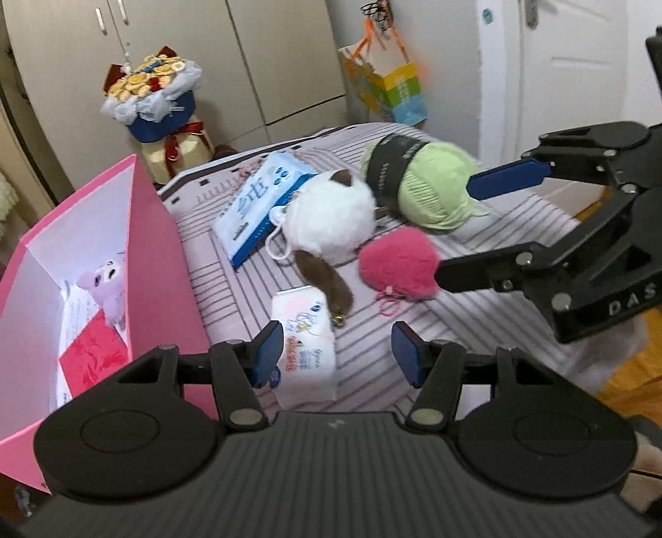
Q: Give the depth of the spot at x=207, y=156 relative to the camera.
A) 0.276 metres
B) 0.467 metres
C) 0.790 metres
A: C
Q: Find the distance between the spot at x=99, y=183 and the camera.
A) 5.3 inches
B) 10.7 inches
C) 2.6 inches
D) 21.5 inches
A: B
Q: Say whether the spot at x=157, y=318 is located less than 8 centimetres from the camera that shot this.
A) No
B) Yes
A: A
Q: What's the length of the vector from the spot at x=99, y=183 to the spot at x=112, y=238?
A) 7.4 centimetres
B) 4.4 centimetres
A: A
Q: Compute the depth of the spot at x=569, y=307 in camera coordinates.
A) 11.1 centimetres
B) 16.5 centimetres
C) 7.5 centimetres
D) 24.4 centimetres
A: C
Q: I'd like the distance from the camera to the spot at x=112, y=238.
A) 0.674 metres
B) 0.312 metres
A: B
